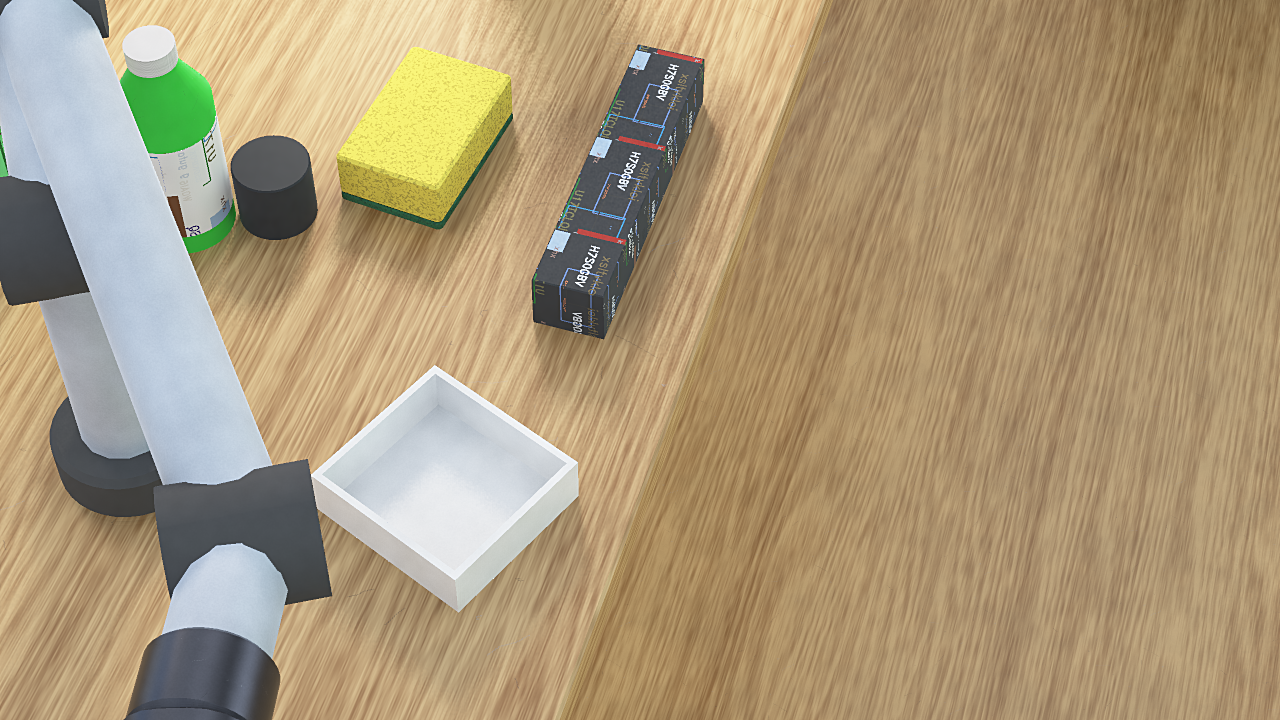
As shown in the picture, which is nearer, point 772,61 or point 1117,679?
point 772,61

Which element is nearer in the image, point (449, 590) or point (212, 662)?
point (212, 662)

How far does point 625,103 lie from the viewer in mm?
1422

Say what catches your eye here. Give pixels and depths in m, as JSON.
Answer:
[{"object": "bottle", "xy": [179, 135], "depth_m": 1.318}, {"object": "box", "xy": [618, 193], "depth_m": 1.374}]

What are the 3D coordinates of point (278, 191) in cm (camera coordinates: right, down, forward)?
(-22.0, -10.2, 136.8)

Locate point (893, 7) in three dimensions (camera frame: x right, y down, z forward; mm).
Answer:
(289, -402, 2567)

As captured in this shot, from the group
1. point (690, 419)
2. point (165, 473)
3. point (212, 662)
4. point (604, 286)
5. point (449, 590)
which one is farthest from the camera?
point (690, 419)

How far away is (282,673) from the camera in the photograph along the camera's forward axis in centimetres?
120.9

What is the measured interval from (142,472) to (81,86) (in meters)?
0.244

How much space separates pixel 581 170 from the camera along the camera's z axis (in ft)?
4.549

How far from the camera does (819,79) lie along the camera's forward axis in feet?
8.180

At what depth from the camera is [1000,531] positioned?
2.118 metres

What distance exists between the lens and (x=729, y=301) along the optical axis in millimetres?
2292

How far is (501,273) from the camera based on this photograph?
1.387 meters

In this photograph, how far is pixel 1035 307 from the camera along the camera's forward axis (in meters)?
2.290

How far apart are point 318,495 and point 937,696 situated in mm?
896

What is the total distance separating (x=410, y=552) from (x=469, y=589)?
0.038m

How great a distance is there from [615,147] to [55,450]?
387mm
